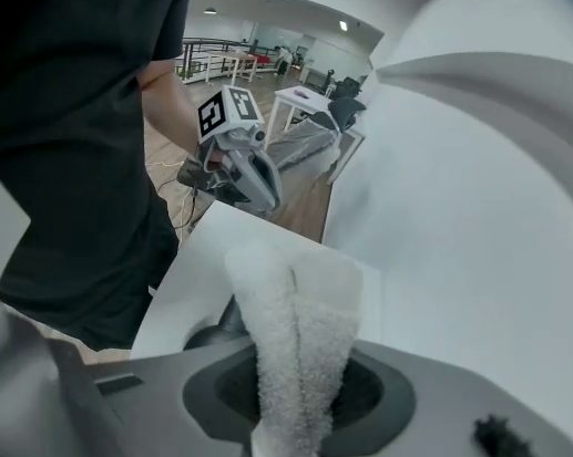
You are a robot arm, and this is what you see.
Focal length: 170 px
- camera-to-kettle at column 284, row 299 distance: No kettle in view.
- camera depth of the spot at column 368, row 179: 41.6 inches.
